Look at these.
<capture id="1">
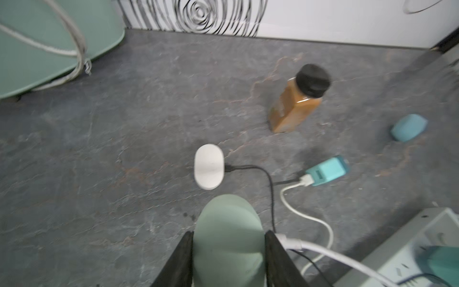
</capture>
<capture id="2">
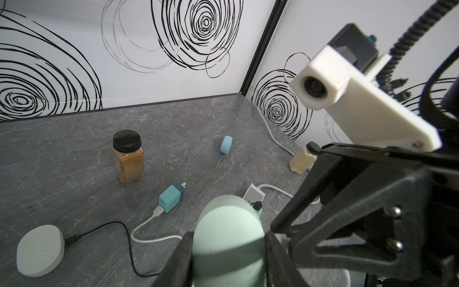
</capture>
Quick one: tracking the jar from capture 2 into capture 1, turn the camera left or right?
right
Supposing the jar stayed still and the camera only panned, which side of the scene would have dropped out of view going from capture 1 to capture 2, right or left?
left
